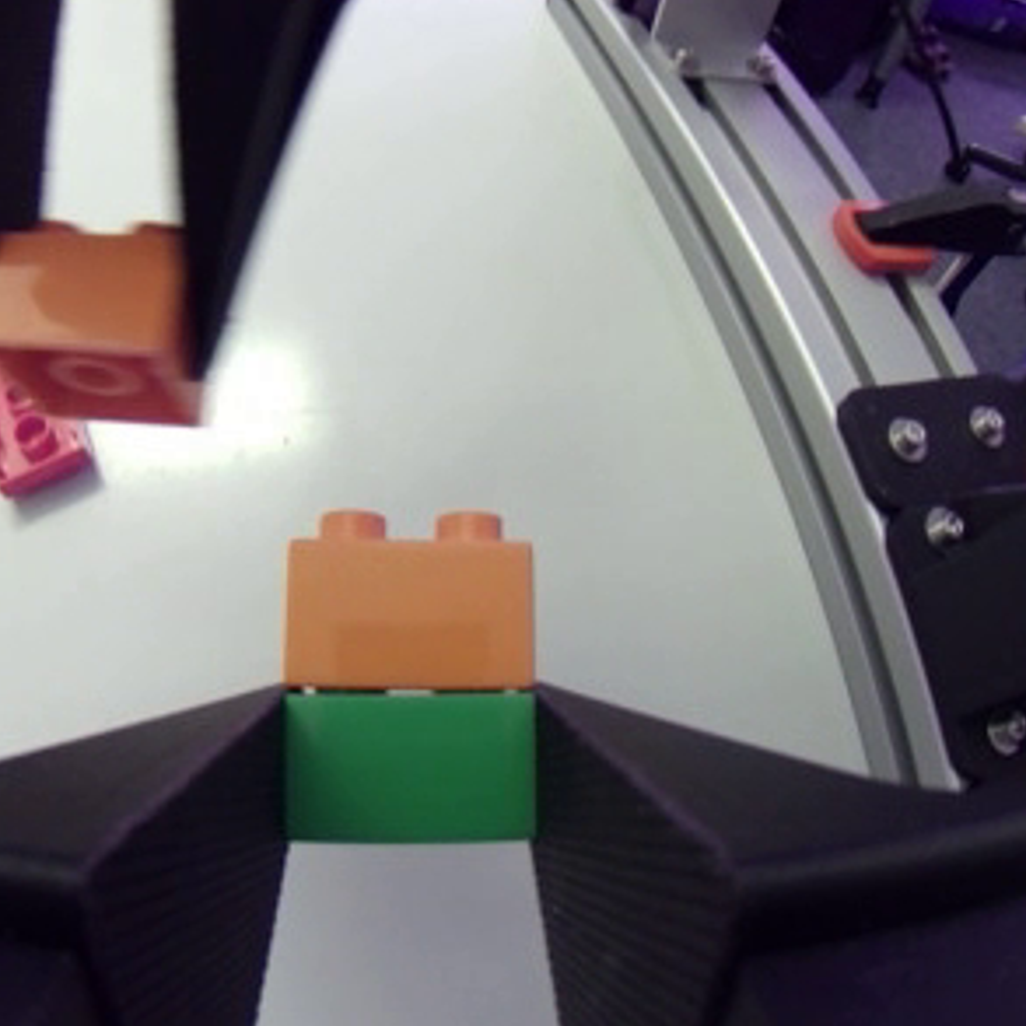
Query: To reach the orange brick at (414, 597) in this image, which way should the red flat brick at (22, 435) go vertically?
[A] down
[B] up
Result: A
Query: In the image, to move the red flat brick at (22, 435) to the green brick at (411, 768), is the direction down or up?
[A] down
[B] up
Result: A
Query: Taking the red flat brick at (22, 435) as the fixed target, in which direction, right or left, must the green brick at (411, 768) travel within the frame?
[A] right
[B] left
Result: B
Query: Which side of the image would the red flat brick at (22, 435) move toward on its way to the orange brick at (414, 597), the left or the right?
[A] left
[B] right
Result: B
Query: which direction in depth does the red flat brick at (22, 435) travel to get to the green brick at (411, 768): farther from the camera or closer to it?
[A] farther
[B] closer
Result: B
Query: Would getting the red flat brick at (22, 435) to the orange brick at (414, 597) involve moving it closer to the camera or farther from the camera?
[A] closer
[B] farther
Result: A
